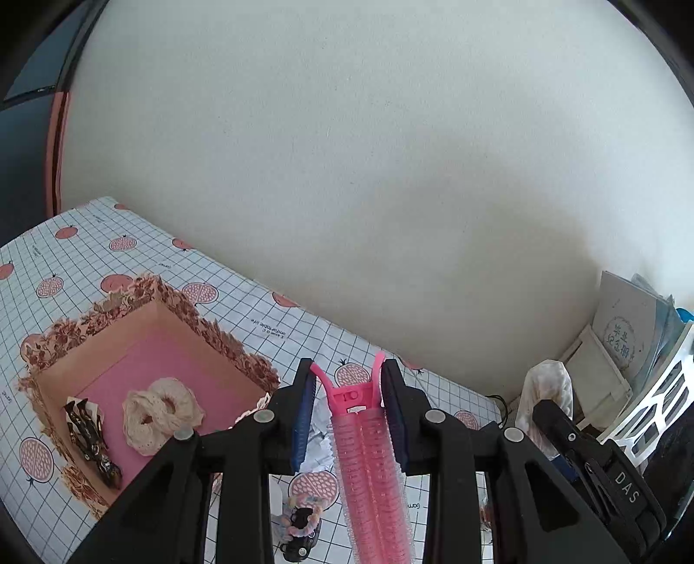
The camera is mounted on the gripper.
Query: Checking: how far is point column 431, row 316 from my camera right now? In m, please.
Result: 0.545 m from the camera.
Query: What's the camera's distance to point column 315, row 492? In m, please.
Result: Looks like 0.269 m.
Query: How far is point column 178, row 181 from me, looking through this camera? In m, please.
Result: That's 0.532 m.
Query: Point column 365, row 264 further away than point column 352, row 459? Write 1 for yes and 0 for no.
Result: 1
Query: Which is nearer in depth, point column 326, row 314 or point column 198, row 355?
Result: Point column 198, row 355 is the nearer one.
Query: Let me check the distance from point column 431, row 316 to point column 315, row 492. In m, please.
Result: Straight line: 0.409 m.
